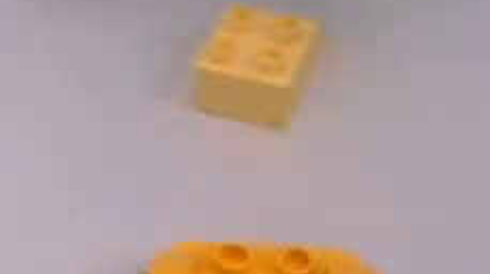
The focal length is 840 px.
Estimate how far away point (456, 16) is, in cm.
31.1
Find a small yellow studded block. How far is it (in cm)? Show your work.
Pixel: (253, 67)
Opposite edges: (240, 120), (266, 14)
Size in pixels = √((266 - 240)² + (120 - 14)²) = 109 px
Physical size ≈ 3.6 cm
Distance from the camera = focal length · physical size / size in pixels = 840 · 3.6 / 109 = 27.7 cm
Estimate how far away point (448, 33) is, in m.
0.30
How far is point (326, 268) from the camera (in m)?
0.21
